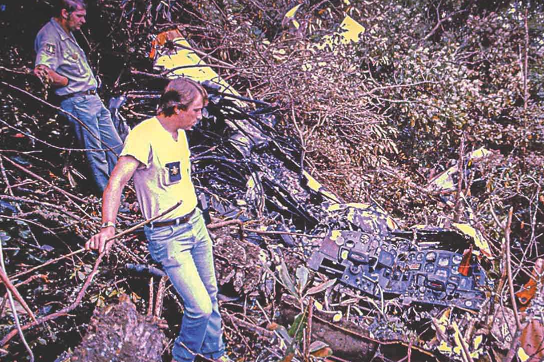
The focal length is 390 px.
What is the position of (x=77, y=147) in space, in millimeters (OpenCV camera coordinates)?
(-1568, -271, 3152)

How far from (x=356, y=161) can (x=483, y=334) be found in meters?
3.30

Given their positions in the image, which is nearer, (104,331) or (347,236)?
(104,331)

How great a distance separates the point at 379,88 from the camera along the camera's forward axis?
5.82 m

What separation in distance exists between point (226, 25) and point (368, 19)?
314 cm

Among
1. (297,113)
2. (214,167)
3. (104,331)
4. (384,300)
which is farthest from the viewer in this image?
(297,113)

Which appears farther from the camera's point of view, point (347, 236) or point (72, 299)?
point (347, 236)

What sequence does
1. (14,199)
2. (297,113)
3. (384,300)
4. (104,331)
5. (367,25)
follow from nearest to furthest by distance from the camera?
(104,331)
(14,199)
(384,300)
(297,113)
(367,25)

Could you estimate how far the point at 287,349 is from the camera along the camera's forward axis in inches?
57.5

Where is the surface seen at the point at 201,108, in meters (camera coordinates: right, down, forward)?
(-0.39, -0.40, 2.13)

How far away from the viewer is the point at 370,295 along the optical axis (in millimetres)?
3074

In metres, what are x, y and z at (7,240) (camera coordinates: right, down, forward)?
(-1.64, 0.37, 2.43)

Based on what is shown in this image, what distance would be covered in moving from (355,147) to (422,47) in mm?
2708

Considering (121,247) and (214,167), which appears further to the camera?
(214,167)

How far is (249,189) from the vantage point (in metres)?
3.71

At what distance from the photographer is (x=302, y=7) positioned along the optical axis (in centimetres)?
714

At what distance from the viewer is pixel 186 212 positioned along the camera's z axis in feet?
7.00

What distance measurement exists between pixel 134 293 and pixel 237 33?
3574mm

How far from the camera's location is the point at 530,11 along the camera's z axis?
750 centimetres

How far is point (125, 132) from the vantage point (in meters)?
3.36

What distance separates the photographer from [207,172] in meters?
3.82

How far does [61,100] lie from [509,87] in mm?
6751

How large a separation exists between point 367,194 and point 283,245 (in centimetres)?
196
